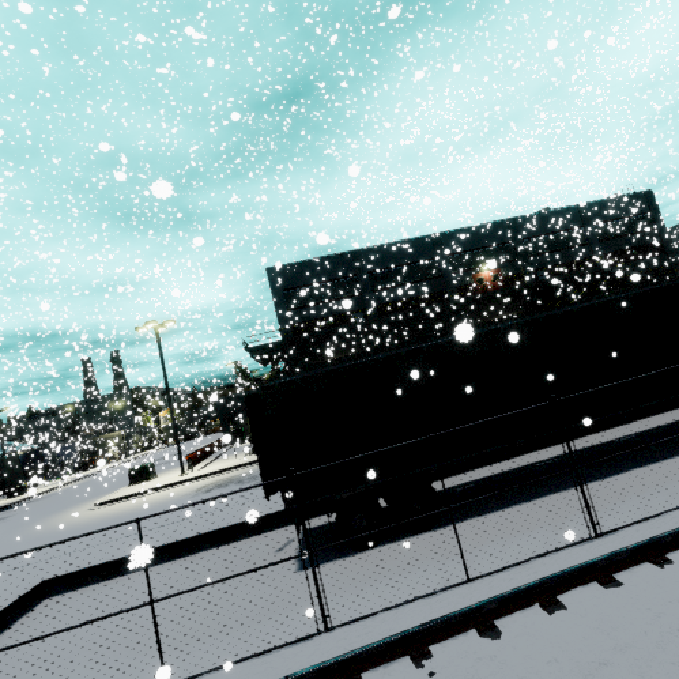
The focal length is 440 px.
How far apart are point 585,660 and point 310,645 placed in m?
3.20

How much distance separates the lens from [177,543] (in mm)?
12548

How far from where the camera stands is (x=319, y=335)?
118ft

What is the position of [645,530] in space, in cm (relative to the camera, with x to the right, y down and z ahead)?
(438, 269, 619)

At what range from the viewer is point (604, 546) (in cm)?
603

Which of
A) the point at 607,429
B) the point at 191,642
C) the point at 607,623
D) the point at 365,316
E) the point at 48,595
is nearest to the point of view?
the point at 607,623

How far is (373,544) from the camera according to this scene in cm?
945

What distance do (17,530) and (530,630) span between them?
29621 millimetres

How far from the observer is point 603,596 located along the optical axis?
489cm

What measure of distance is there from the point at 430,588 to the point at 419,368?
181 inches

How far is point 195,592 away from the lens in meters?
9.71

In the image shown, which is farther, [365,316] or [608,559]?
[365,316]

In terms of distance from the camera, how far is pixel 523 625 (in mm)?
4800

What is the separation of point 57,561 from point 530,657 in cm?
1459

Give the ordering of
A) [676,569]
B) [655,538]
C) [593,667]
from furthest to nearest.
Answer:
[655,538]
[676,569]
[593,667]

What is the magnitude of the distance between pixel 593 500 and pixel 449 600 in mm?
4824

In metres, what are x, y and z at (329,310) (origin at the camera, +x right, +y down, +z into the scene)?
(-0.79, -2.76, 39.73)

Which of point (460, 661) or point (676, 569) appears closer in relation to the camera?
point (460, 661)

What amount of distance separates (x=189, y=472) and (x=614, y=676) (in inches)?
1121

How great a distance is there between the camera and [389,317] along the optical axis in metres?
36.8

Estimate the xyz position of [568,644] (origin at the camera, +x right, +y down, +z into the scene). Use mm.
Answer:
(2260, 2982, 4357)

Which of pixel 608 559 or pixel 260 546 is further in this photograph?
pixel 260 546

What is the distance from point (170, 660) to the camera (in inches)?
257
